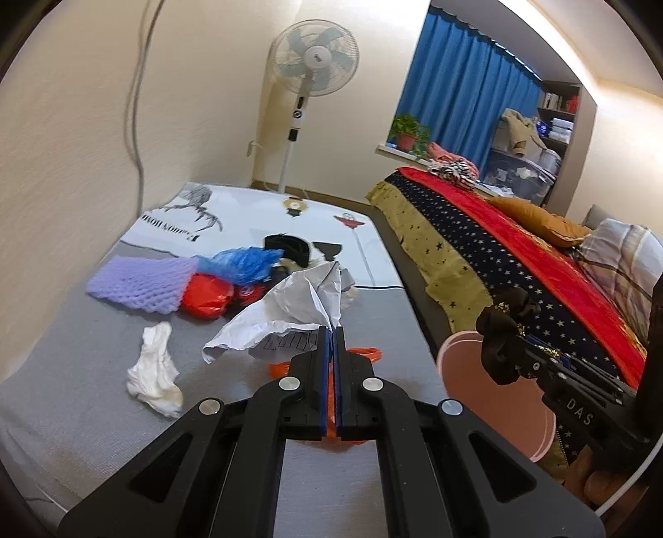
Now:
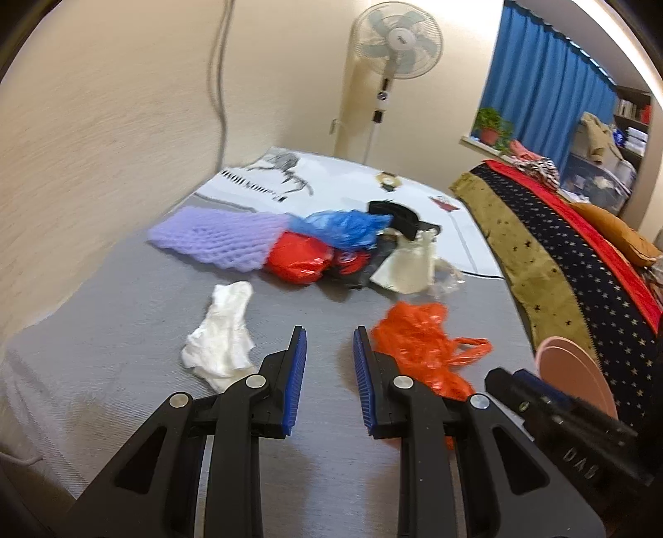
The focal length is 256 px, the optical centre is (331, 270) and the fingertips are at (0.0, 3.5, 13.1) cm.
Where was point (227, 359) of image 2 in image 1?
[157, 384]
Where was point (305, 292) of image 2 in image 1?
[215, 325]
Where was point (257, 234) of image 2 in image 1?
[172, 280]
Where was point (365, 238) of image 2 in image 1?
[259, 274]
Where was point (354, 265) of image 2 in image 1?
[253, 297]
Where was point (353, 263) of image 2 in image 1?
[252, 295]
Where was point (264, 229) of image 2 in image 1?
[177, 275]
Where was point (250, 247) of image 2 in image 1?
[167, 293]
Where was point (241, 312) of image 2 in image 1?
[164, 347]
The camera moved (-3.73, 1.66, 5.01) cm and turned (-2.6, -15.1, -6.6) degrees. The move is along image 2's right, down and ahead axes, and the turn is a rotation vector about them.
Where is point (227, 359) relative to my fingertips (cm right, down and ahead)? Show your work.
Same point in image 1: (157, 384)
Lens distortion: too large to triangulate
Depth by eye ~ 15.4 cm
Right of the camera ~ -7.0 cm
Down from the camera ~ 6.0 cm
From the fingertips = (right, down, depth) - fingertips = (-7.0, 6.0, 15.4) - (0.0, 3.5, 13.1) = (-7.0, 2.5, 2.3) cm
If I closed now, would that point be between the fingertips? no
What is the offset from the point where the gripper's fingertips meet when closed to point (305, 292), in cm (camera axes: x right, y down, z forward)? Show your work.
Same point in image 1: (215, 325)
Lens distortion: too large to triangulate
Depth by eye ~ 23.7 cm
Right of the camera = (x - centre x) * depth / focal length = (305 - 331) * 23.7 / 256 = -2.4 cm
Down from the camera = (y - centre y) * depth / focal length = (292 - 270) * 23.7 / 256 = 2.0 cm
From the fingertips = (right, down, depth) - fingertips = (-2.4, 2.0, 23.7) - (0.0, 3.5, 13.1) = (-2.4, -1.5, 10.6) cm
If I closed now, would that point be between the fingertips? no
